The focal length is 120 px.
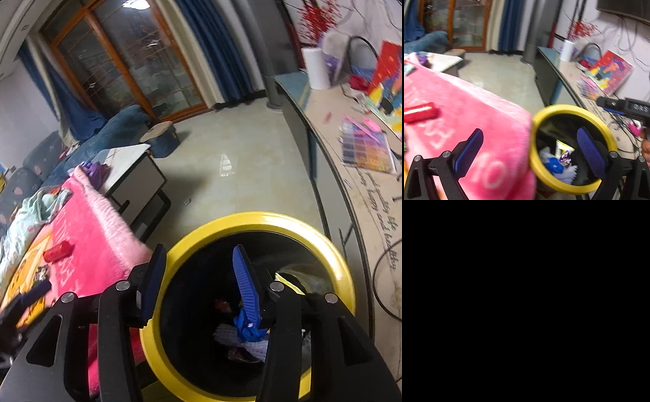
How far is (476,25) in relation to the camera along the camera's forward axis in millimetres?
1803

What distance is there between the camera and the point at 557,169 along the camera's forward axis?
0.345m

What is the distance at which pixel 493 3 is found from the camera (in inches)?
51.87

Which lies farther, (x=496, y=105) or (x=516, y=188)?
(x=496, y=105)

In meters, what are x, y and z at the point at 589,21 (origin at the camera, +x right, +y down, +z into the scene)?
(0.646, -0.819, 0.899)

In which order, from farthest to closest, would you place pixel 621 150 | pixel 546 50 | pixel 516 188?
pixel 546 50 > pixel 621 150 > pixel 516 188

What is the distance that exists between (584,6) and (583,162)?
1474 millimetres

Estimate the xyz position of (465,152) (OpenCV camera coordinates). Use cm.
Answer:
(-4.5, 3.9, 7.1)

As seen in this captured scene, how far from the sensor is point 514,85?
4.431ft

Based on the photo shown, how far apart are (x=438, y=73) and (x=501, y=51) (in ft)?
6.739

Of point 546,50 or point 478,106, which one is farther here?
point 546,50

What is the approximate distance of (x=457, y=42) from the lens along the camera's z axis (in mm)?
1934

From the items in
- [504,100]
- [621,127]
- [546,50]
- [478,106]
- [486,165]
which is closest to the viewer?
[486,165]

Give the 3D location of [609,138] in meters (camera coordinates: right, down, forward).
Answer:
(0.252, 0.120, 0.282)

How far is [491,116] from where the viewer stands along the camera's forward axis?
219 millimetres

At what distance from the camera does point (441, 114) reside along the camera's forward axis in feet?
0.641

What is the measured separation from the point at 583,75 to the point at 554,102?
323 millimetres

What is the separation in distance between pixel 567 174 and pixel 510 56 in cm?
205.2

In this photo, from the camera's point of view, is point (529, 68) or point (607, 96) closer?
point (607, 96)

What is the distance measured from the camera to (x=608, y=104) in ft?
0.546

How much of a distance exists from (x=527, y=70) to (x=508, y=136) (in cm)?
158.4

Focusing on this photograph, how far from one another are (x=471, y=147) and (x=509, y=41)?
205.8 centimetres

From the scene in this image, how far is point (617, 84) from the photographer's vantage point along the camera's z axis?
23.65 inches
